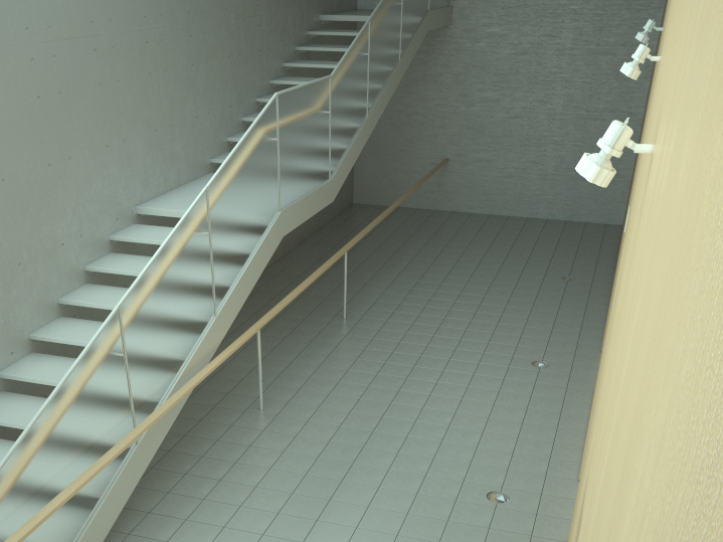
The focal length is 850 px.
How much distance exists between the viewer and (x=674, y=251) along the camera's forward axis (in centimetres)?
92

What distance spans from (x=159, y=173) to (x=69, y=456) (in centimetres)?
469

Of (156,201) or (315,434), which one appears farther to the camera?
(156,201)

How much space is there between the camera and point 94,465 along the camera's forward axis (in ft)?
17.9

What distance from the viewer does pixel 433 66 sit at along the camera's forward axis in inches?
612

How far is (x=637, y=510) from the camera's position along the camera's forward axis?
708mm

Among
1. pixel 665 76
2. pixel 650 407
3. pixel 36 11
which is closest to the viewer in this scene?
pixel 650 407

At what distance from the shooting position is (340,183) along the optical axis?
34.1ft

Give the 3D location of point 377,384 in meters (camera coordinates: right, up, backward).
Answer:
(0.17, -1.14, -8.89)

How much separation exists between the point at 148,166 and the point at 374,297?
3519 millimetres

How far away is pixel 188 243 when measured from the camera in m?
6.84

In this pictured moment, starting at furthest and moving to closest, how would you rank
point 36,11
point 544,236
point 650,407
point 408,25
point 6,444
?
1. point 544,236
2. point 408,25
3. point 36,11
4. point 6,444
5. point 650,407

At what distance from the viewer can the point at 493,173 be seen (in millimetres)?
15693

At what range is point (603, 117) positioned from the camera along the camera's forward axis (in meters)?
15.0

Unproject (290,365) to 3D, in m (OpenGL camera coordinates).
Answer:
(-0.77, -0.99, -9.32)

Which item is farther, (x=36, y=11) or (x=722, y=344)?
(x=36, y=11)

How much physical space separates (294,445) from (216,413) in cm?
101

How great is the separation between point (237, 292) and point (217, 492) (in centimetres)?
186

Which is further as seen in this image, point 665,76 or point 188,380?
point 188,380

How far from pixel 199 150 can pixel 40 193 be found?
9.98ft

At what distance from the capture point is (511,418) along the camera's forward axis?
8184 millimetres

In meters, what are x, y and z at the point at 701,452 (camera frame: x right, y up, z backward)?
(0.17, -0.09, -0.42)

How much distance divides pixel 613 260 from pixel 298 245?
15.4 ft
